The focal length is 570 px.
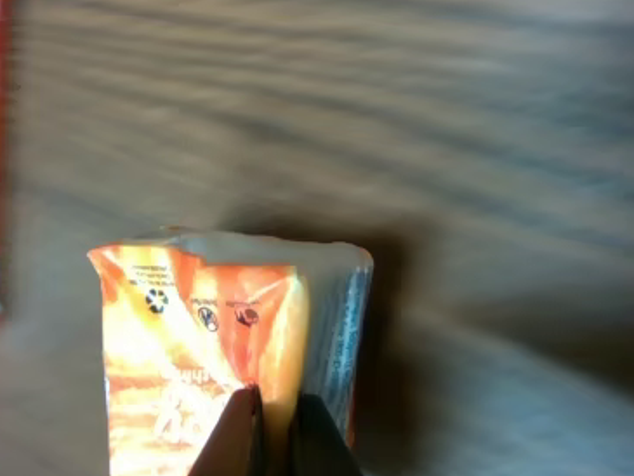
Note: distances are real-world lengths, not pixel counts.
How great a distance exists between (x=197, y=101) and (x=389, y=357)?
7.5cm

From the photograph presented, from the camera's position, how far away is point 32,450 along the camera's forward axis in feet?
0.712

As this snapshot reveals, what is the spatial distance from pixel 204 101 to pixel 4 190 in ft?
0.333

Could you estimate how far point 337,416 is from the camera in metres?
0.108

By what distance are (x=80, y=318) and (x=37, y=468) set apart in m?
0.080

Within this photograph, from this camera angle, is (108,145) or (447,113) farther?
(108,145)

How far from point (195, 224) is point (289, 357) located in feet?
0.214

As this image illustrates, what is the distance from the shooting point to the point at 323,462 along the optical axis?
69mm

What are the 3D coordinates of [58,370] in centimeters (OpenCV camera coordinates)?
(-9.1, 4.7, 19.5)

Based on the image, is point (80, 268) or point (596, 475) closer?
point (596, 475)

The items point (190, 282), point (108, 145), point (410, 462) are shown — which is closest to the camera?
point (190, 282)

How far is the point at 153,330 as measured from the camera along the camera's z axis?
0.104 meters

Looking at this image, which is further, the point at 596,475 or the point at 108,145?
the point at 108,145

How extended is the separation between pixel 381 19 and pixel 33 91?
12.0 centimetres

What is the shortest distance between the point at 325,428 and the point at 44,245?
142 millimetres

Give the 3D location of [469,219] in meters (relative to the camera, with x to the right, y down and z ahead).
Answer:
(0.028, -0.003, 0.105)

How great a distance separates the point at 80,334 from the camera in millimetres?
182

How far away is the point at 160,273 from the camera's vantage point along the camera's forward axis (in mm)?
102

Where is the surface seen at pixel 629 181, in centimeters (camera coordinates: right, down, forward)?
(4.9, -0.9, 9.0)

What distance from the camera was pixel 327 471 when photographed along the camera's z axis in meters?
0.067

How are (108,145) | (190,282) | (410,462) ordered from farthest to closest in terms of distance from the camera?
(108,145) > (410,462) > (190,282)

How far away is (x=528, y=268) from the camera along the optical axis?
101mm

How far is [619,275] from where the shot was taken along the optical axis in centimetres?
9.4
